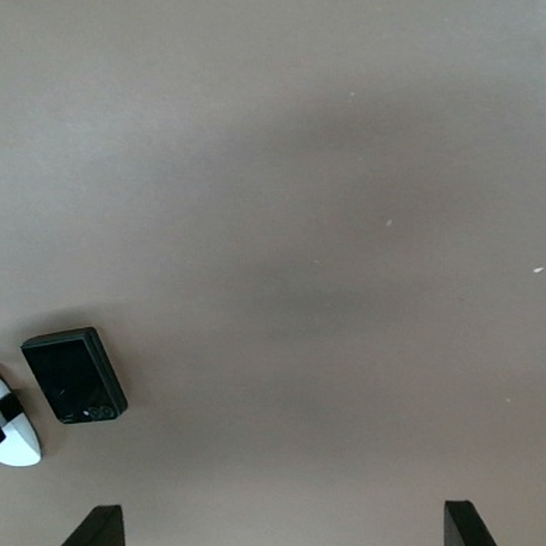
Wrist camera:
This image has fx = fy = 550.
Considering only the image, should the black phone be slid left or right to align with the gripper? right
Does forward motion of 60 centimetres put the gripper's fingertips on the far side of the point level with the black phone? yes
